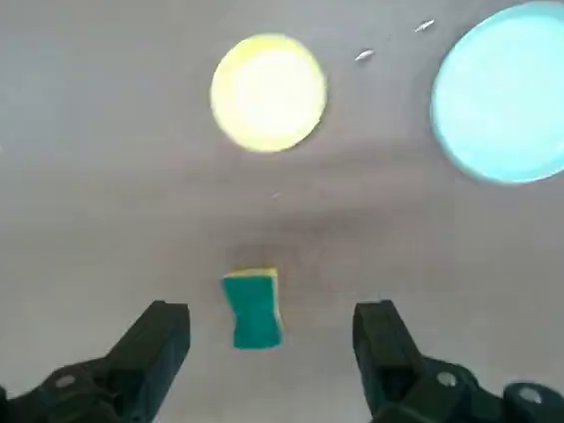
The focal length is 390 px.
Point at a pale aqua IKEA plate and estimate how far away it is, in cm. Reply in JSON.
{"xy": [522, 104], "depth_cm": 42.1}
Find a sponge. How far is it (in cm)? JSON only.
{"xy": [252, 287], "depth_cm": 48.4}
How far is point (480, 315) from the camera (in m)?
0.490
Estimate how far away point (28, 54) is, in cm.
46.6
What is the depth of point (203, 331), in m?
0.541
